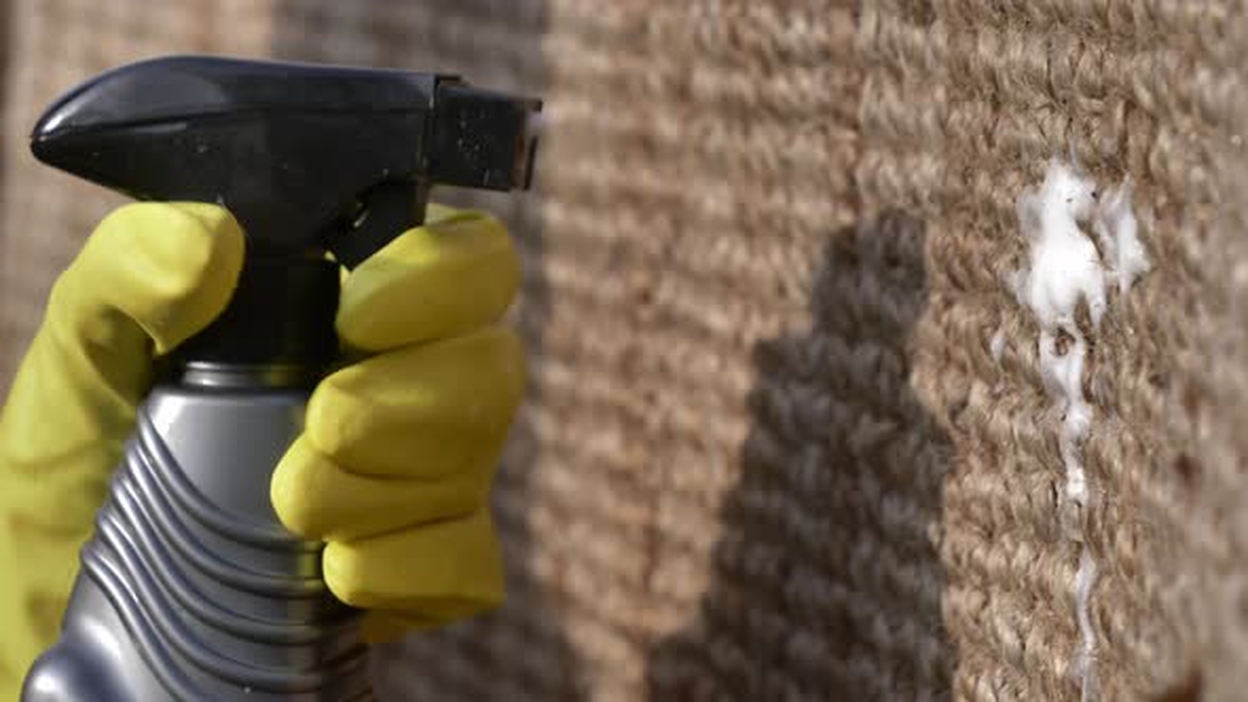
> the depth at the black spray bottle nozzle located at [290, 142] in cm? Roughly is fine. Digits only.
57
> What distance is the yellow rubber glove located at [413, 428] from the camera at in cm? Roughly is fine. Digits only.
58
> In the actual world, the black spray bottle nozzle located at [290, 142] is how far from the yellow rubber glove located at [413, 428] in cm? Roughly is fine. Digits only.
6
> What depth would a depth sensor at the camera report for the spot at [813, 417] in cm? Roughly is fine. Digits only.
63
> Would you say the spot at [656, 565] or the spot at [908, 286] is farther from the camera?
spot at [656, 565]
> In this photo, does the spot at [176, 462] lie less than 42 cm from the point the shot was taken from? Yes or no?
no
